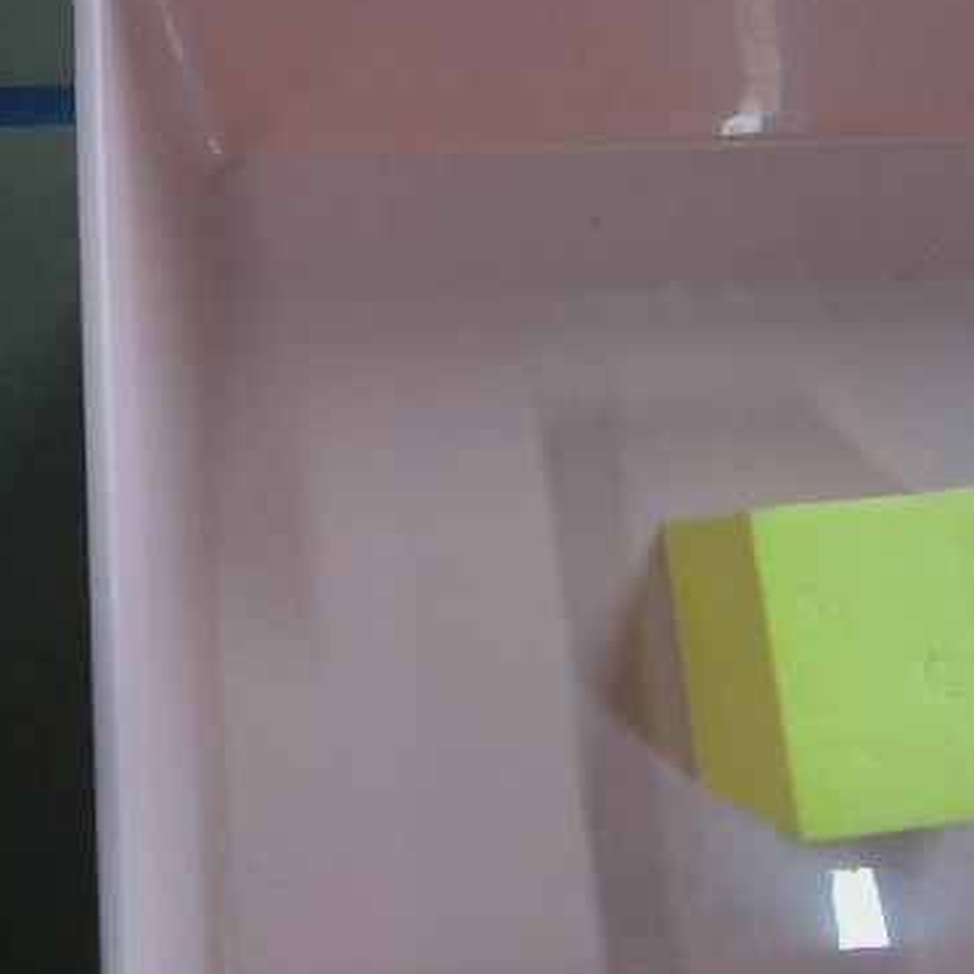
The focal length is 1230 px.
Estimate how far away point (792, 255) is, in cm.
30.6
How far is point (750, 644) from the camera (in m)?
0.24
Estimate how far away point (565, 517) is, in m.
0.29
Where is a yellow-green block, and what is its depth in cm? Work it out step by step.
Location: (895, 660)
Endpoints: (872, 499), (912, 825)
Span in the image = √((912 - 872)² + (825 - 499)²) = 328 px
True span ≈ 6.0 cm
Depth = focal length × true span / span in the image = 1230 × 6.0 / 328 = 22.5 cm
